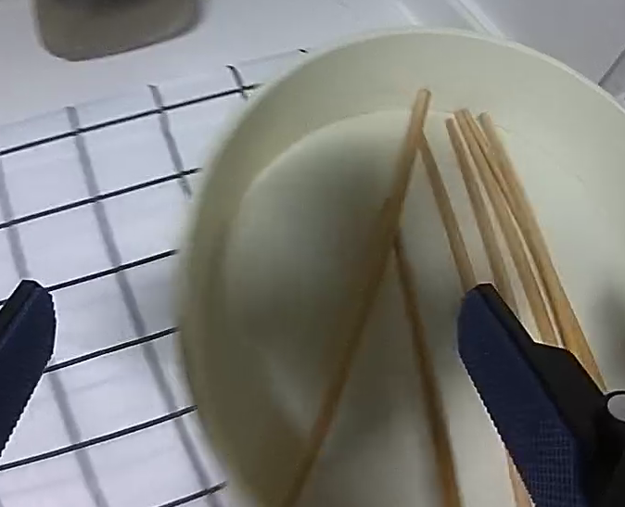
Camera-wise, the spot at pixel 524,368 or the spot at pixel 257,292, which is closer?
spot at pixel 524,368
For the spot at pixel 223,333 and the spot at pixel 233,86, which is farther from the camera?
spot at pixel 233,86
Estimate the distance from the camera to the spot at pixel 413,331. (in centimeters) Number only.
27.4
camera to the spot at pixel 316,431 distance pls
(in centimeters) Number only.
24.3
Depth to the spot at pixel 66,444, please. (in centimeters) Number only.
23.3
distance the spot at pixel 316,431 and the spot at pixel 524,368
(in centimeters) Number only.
16.7
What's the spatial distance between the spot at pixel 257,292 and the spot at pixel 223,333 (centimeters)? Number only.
2.6
